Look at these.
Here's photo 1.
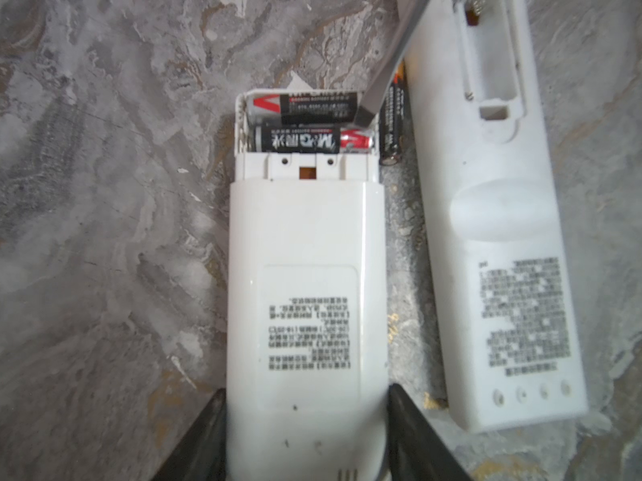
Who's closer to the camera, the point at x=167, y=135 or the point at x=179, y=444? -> The point at x=179, y=444.
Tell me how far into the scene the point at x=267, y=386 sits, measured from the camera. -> The point at x=267, y=386 sits about 3.2 inches away.
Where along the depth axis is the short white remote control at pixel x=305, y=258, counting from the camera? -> It's roughly 3.4 inches from the lens.
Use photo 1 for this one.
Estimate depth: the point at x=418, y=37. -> It's 4.5 inches away.
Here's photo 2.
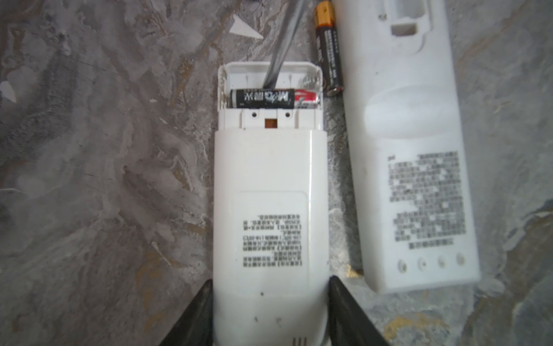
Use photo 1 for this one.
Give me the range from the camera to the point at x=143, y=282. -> The depth is 4.1 inches.
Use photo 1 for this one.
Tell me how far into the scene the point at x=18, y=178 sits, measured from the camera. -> It's 4.0 inches away.
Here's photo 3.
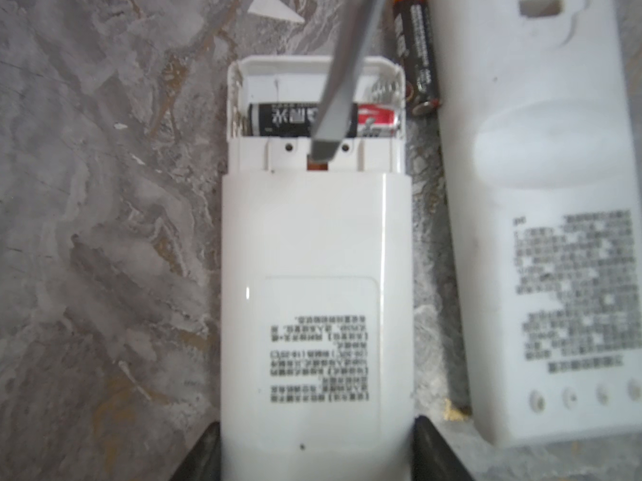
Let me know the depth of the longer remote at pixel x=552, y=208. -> The depth is 3.4 inches.
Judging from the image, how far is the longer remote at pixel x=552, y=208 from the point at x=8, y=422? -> I get 6.7 inches.
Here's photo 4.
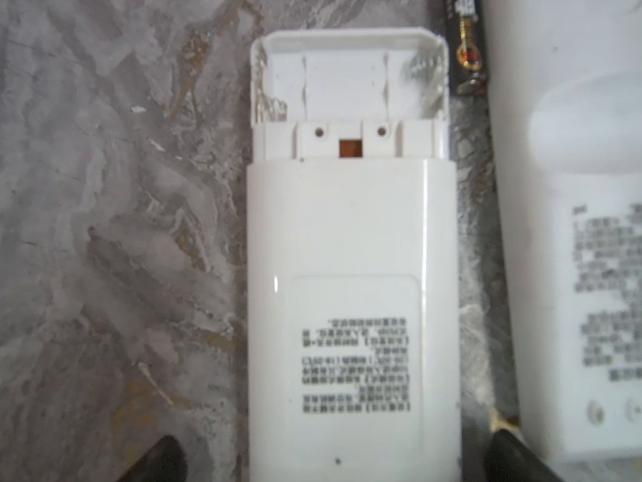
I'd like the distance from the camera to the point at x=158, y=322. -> 4.1 inches from the camera.
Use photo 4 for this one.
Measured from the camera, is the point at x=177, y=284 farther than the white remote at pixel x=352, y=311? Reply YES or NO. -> YES
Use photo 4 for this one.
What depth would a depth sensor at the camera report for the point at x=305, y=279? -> Roughly 3.3 inches.
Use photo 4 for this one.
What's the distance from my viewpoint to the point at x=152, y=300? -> About 4.1 inches.
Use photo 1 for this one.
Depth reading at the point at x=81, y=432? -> Somewhere near 3.7 inches.
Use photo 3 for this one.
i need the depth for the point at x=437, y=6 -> 3.8 inches from the camera.
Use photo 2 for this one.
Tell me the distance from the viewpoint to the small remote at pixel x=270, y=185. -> Roughly 3.4 inches.
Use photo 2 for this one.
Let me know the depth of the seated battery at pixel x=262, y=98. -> Roughly 3.7 inches.
